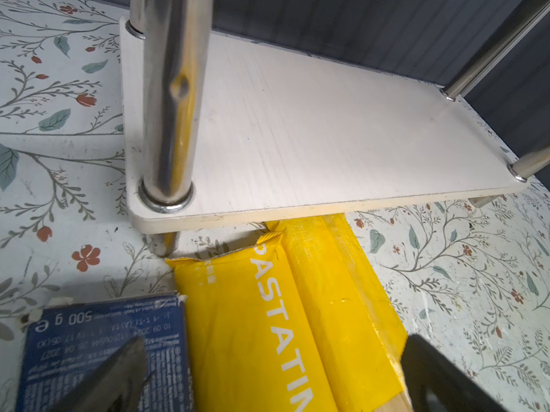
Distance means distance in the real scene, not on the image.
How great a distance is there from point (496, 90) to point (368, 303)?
76.1 cm

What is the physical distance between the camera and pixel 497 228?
1.309 ft

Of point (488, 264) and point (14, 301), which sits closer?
point (14, 301)

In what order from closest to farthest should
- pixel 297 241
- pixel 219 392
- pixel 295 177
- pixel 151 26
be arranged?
pixel 151 26
pixel 219 392
pixel 295 177
pixel 297 241

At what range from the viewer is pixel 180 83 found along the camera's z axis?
9.1 cm

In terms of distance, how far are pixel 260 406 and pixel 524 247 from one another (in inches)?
18.27

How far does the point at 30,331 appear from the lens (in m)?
0.124

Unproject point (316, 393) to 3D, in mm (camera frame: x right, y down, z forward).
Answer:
(25, 107, 161)

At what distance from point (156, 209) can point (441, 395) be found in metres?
0.140

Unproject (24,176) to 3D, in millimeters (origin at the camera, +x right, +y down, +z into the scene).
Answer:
(-181, -20, 187)

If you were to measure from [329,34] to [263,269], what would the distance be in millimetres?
497

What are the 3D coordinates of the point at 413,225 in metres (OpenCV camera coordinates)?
(0.172, 0.022, 0.327)

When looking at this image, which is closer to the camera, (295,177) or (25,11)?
(295,177)

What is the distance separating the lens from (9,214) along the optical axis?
0.564 ft

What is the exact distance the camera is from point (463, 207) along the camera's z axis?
0.392 metres

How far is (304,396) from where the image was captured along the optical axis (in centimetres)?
15.6

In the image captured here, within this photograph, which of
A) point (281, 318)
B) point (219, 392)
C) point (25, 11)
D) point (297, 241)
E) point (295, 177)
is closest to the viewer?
point (219, 392)

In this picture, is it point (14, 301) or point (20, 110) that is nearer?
point (14, 301)

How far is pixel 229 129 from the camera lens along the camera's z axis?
0.197 metres

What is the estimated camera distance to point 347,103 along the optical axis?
28.8cm

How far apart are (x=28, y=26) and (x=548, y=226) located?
792mm

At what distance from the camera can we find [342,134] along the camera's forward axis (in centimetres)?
25.1

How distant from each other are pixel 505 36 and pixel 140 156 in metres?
0.491
